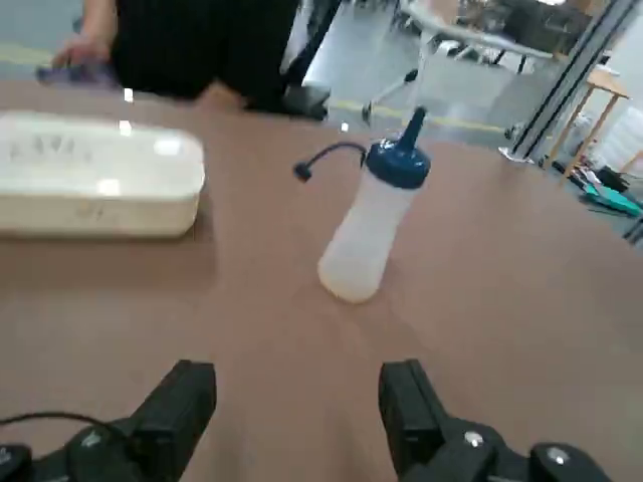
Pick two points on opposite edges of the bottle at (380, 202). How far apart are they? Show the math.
True size ≈ 4.4 cm
Edge pixels: (358, 192), (404, 213)
Size in the image = √((404 − 358)² + (213 − 192)²) = 51 px
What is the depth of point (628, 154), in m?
2.943
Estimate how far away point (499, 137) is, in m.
3.242
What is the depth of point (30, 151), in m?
0.345
